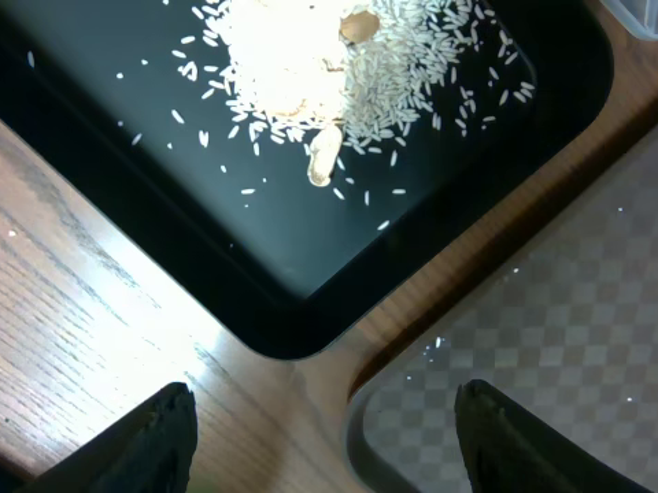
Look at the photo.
The point at (606,369) is how far from the camera in millimetres? Answer in a sentence.
It's about 249 millimetres away.
Tell me how far into the scene the point at (96,390) sits, measured from the camera. (Unit: millimetres) Tell me briefly.
Maybe 241 millimetres.
Ranking the point at (420,466) and the point at (424,100) by distance from the camera, which comes out farther? Answer in a sentence.
The farther one is the point at (420,466).
How far from the camera would you say the point at (373,388) is in millimetres? Tell me briefly.
About 244 millimetres from the camera.
What distance separates the point at (76,241) from the camera in millimetres? Tell me briefly.
Maybe 218 millimetres.
